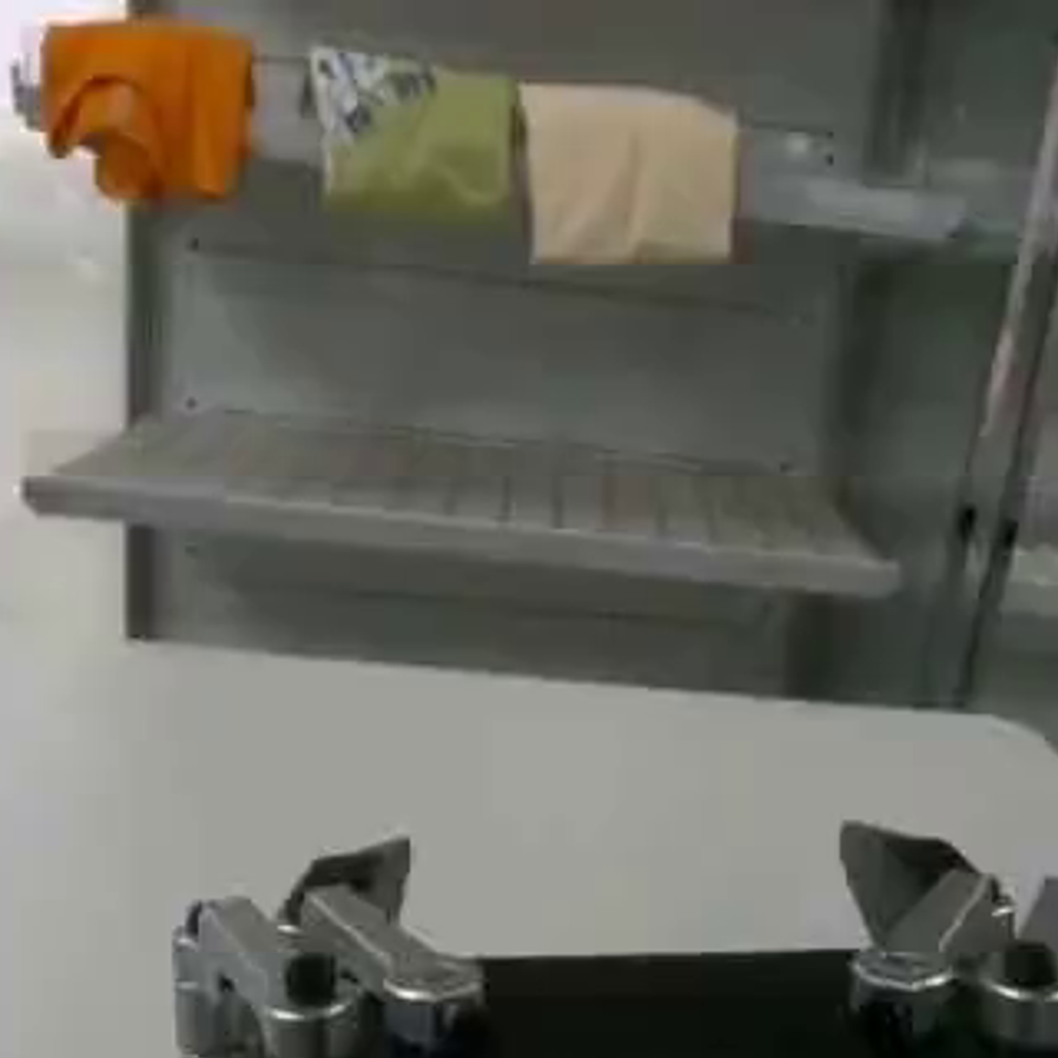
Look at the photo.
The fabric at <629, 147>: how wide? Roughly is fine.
About 19 centimeters.
